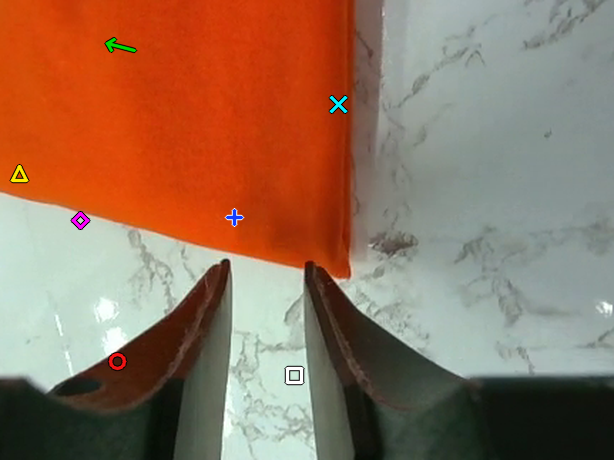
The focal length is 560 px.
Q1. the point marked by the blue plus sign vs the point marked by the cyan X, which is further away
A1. the point marked by the blue plus sign

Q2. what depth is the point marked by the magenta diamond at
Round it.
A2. around 22 centimeters

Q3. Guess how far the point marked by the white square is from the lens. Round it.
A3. around 20 centimeters

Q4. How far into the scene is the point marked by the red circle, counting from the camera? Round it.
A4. around 9 centimeters

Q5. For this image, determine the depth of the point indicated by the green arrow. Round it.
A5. around 15 centimeters

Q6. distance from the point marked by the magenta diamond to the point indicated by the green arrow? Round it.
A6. around 9 centimeters

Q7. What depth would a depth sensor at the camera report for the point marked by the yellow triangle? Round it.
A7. around 19 centimeters

